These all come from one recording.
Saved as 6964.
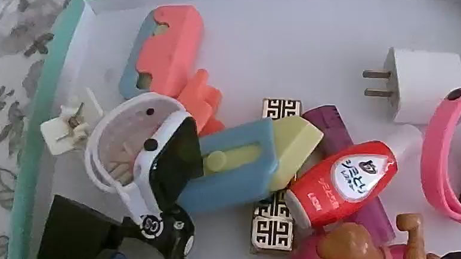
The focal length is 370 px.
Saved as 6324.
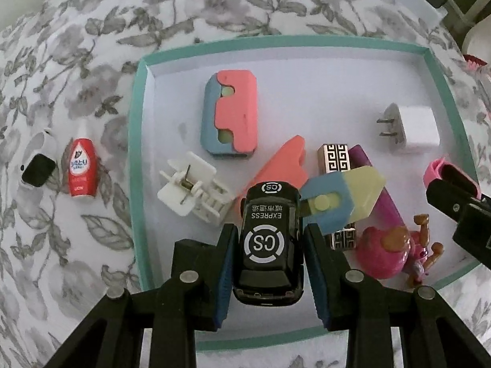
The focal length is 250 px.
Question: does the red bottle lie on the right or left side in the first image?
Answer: right

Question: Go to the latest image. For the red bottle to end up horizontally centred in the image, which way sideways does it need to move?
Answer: right

